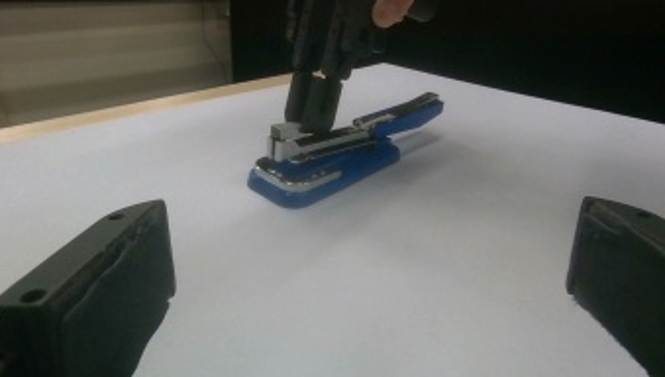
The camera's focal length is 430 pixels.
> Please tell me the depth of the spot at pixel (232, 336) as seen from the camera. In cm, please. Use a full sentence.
The estimated depth of the spot at pixel (232, 336) from the camera is 19.3 cm.
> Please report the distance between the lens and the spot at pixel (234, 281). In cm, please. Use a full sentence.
In camera coordinates, the spot at pixel (234, 281) has a depth of 22.4 cm.
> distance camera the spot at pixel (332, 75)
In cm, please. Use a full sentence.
The range from the camera to the spot at pixel (332, 75) is 28.6 cm.
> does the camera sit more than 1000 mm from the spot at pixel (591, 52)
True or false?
false
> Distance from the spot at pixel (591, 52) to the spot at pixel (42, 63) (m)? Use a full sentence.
The vector from the spot at pixel (42, 63) to the spot at pixel (591, 52) has a length of 1.556 m.
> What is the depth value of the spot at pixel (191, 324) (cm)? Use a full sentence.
The distance between the lens and the spot at pixel (191, 324) is 19.7 cm.
